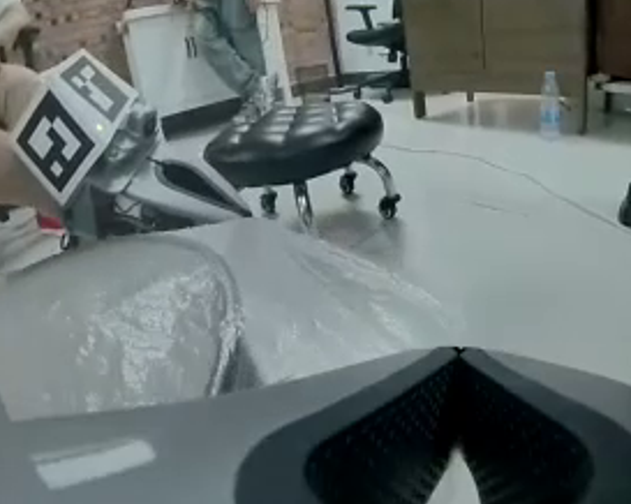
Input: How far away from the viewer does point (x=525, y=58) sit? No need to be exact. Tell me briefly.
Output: About 88 centimeters from the camera.
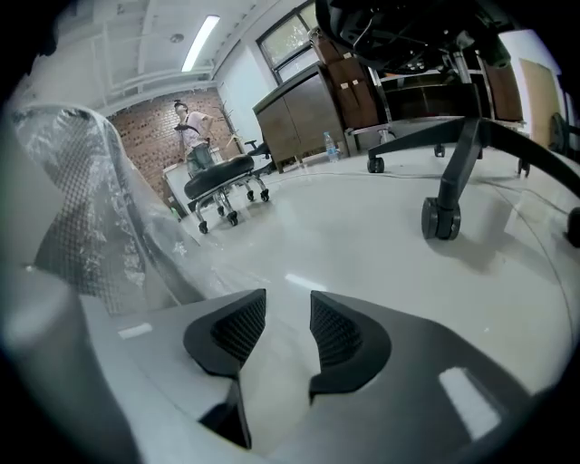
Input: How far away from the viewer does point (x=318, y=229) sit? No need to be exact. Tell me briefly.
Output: About 29 centimeters from the camera.
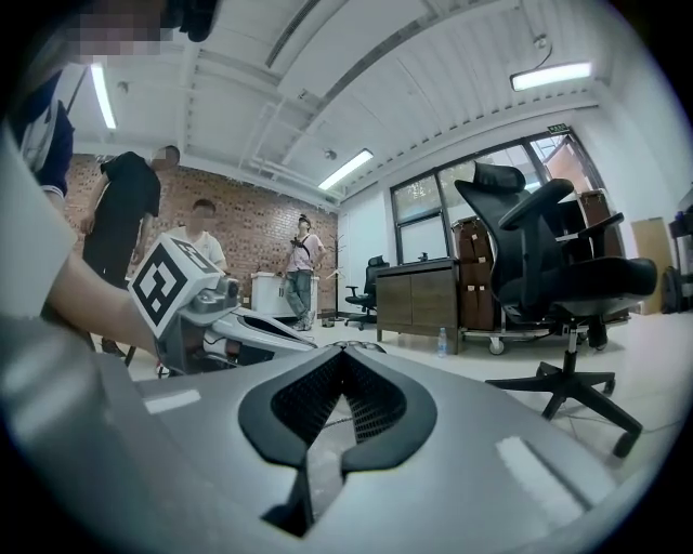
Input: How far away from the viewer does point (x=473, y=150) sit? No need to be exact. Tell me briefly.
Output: About 190 centimeters from the camera.
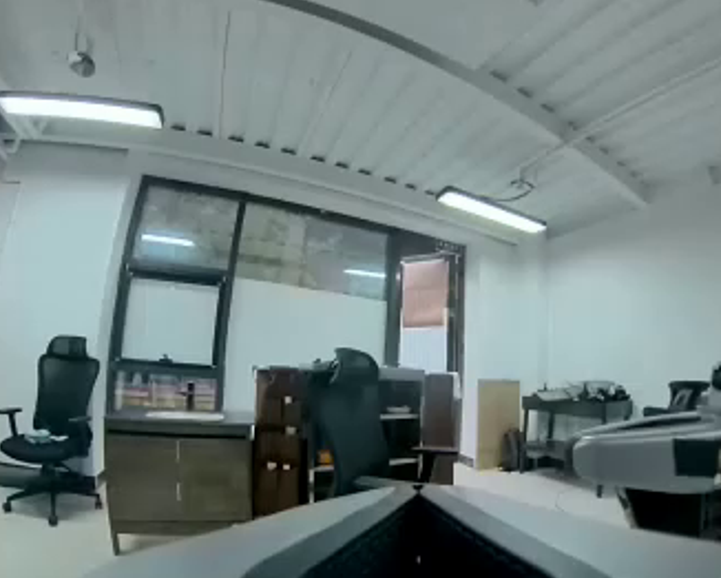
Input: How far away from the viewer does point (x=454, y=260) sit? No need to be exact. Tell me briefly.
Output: About 406 centimeters from the camera.
